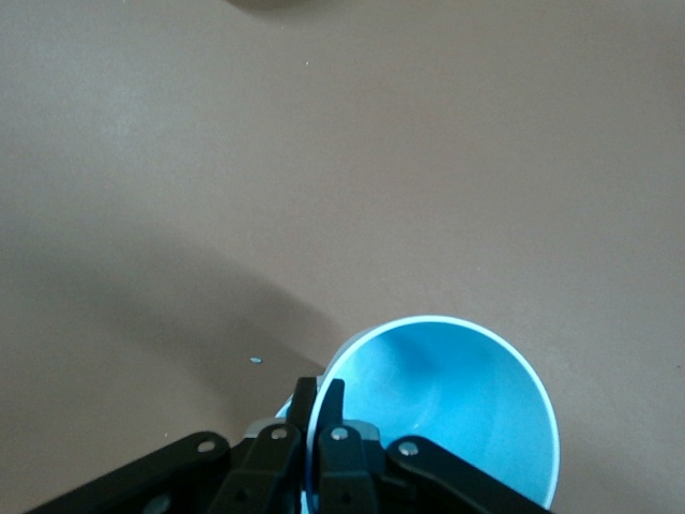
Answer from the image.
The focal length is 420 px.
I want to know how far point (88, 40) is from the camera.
0.303m

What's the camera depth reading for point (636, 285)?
0.323m

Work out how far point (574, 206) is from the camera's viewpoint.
0.324m

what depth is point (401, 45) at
0.323m

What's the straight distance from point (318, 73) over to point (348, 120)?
0.043m

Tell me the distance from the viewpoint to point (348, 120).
0.315m

